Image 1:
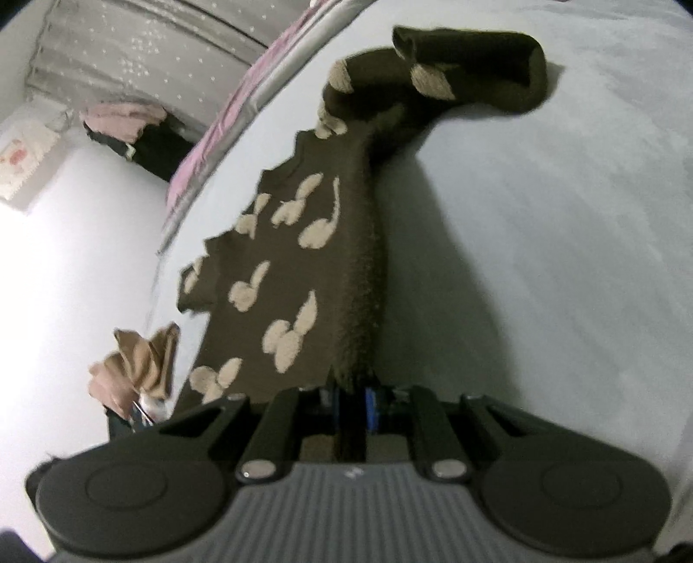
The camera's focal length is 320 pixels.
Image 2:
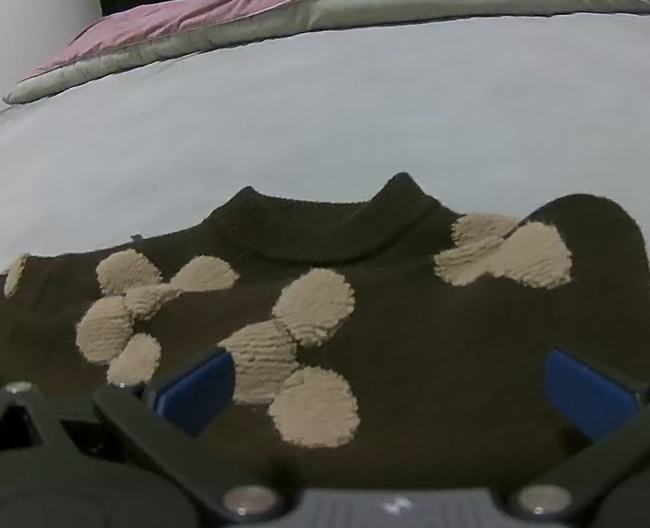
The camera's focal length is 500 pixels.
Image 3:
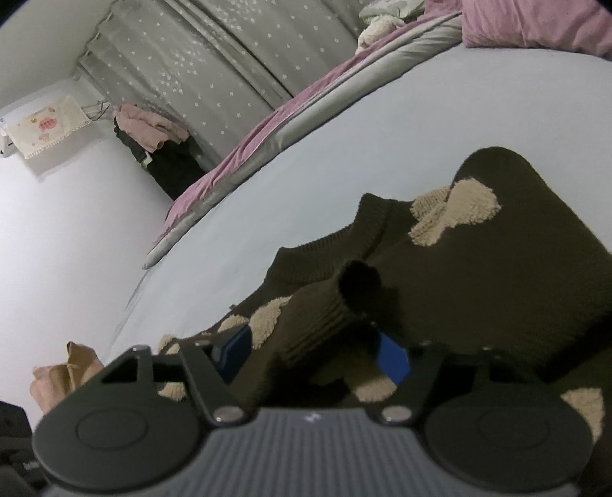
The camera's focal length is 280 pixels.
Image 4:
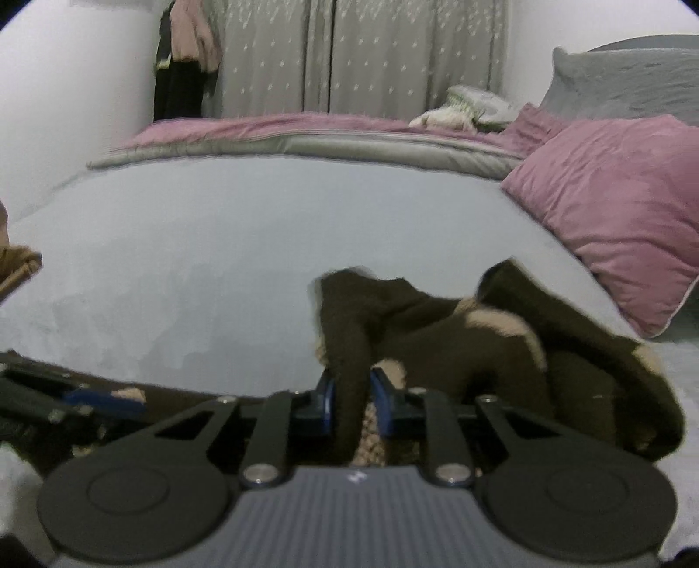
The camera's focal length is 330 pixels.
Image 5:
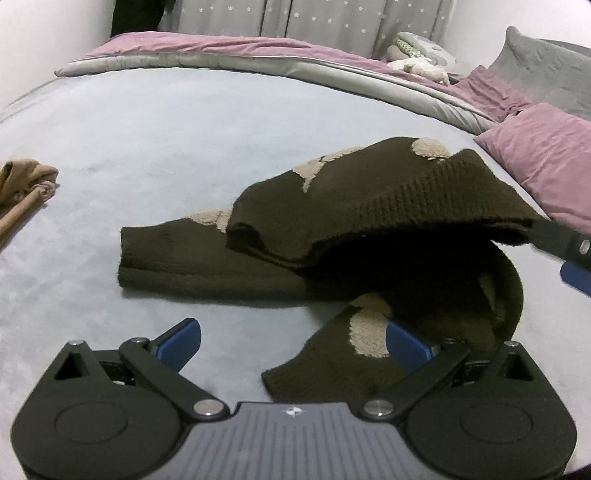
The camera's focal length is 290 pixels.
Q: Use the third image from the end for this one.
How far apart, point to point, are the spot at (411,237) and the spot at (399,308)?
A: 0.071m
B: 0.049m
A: A
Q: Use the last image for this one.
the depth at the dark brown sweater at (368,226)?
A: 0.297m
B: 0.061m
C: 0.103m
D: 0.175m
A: D
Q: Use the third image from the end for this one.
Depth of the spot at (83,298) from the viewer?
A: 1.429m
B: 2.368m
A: A
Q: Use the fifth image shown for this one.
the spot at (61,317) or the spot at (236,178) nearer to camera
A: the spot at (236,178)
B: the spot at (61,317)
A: B
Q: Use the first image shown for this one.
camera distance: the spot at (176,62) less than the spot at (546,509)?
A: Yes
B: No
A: B
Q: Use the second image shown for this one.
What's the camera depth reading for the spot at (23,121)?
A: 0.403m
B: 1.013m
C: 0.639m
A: B
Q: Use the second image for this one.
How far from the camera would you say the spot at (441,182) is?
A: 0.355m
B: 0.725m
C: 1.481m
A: A
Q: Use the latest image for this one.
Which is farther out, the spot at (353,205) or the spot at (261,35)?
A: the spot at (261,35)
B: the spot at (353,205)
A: A
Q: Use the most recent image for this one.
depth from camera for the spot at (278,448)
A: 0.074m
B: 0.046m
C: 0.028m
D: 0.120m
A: B
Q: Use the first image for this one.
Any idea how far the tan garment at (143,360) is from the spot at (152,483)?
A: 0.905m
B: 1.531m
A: A
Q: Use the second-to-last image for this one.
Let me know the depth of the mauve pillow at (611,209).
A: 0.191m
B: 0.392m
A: B
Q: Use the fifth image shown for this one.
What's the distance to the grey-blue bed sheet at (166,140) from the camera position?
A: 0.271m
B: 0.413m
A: B
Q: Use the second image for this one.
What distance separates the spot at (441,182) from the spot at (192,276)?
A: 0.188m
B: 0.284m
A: A
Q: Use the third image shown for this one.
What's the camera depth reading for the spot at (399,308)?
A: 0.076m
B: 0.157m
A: B
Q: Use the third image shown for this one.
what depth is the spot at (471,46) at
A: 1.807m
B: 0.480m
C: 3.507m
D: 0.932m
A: B
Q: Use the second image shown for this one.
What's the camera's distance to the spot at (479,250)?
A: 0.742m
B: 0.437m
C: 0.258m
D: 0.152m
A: C
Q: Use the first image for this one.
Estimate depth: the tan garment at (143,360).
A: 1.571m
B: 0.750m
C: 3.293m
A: B
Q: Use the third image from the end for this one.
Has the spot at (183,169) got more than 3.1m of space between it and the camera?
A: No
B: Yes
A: A
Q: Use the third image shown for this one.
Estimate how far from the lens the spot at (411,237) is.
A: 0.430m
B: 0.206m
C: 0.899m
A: B
